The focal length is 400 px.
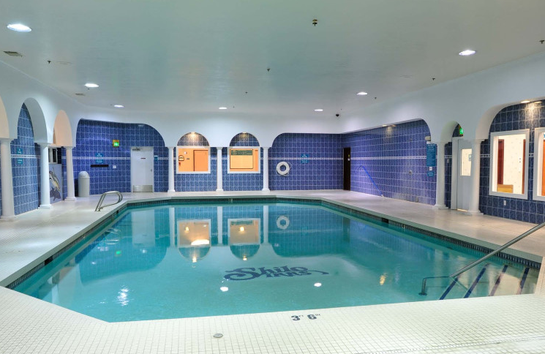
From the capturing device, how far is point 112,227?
861 cm

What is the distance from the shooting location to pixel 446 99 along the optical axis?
895 cm

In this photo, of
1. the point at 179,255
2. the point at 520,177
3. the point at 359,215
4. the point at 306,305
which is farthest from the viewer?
the point at 359,215

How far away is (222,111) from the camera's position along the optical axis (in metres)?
14.0

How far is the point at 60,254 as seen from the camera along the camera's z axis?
5843 millimetres

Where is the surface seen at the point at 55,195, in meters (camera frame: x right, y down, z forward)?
(-6.05, 0.52, 11.36)

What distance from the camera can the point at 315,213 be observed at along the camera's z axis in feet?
35.4

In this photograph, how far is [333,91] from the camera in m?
9.90

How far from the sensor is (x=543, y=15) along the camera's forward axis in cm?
467

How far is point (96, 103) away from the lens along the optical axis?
1234cm

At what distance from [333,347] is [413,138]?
9.67 m

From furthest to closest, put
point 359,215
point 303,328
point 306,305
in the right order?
point 359,215 → point 306,305 → point 303,328

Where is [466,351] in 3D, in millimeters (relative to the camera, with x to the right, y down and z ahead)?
(1183, 1065, 2438)

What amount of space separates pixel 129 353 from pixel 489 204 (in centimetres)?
804

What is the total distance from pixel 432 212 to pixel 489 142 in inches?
73.7

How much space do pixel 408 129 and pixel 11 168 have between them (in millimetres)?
9659

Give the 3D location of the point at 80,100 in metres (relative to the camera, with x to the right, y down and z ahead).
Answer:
(-5.57, -2.22, 11.84)

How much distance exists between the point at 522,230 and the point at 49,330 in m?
6.75

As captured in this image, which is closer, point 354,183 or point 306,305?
point 306,305

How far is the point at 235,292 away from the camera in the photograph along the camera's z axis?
442 cm

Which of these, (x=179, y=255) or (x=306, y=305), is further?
(x=179, y=255)

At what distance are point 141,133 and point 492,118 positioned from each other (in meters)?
11.1

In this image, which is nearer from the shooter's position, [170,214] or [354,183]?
[170,214]
